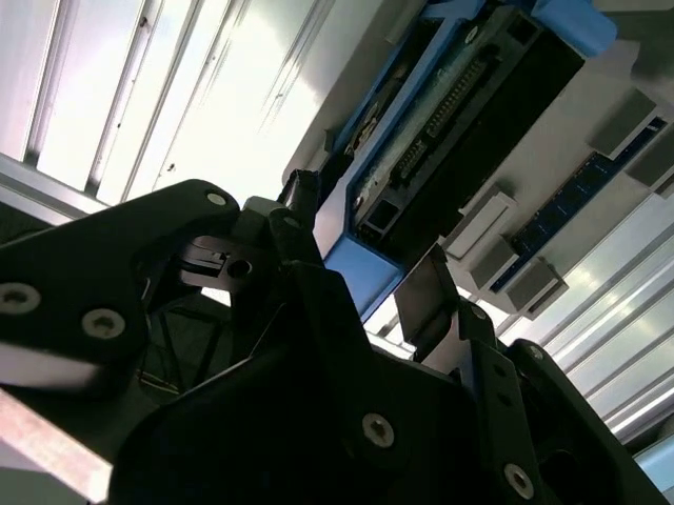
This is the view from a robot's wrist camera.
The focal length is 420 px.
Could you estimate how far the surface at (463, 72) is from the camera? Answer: Somewhere near 4.0 in.
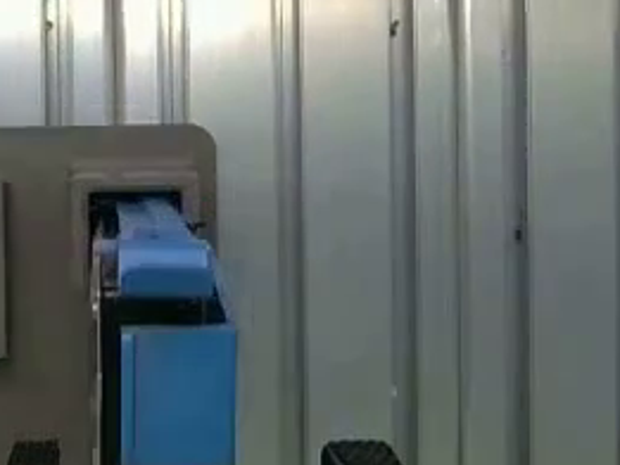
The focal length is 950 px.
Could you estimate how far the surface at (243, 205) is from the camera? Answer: Somewhere near 13.0 in.
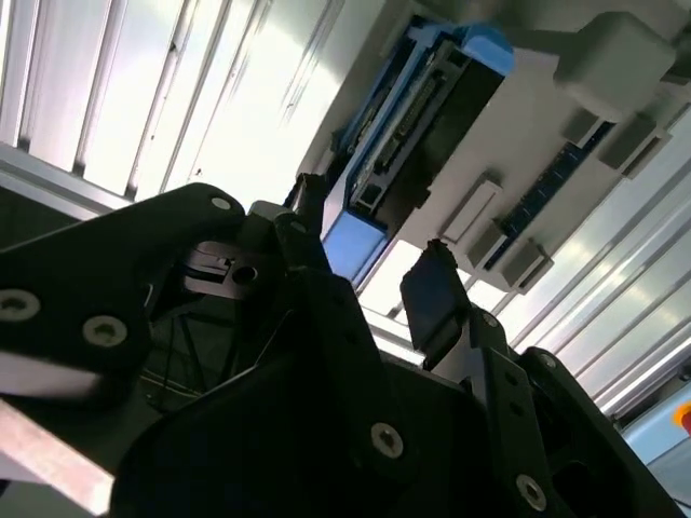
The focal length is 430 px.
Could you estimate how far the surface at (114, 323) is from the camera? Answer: Somewhere near 2.5 in.
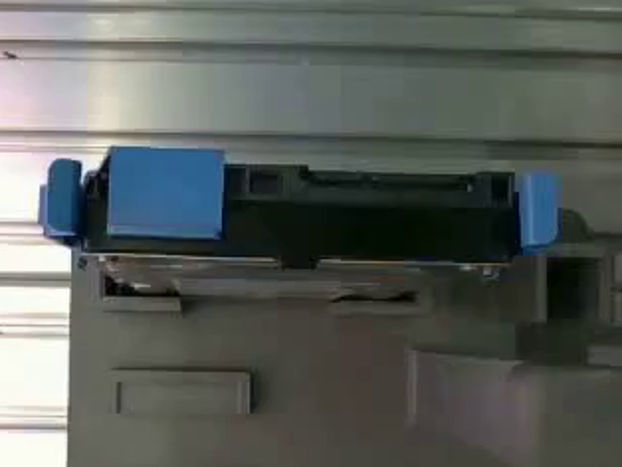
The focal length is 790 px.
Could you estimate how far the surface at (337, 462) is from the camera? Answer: Somewhere near 12.7 in.
